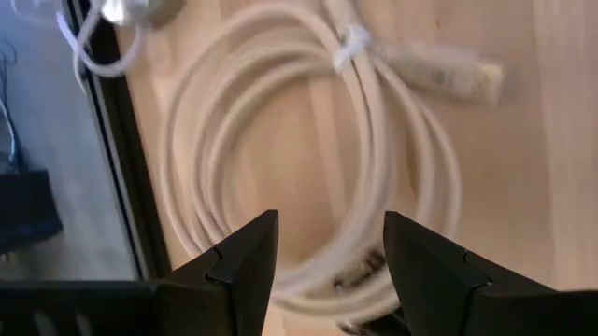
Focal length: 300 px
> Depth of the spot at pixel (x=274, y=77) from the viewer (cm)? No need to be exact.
16cm.
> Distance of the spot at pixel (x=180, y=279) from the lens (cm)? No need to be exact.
6cm.
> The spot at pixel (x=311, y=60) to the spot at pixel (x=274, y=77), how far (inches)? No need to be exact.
1in.
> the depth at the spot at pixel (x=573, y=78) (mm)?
108mm.
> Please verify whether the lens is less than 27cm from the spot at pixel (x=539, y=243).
Yes.
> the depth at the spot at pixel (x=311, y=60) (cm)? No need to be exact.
15cm.
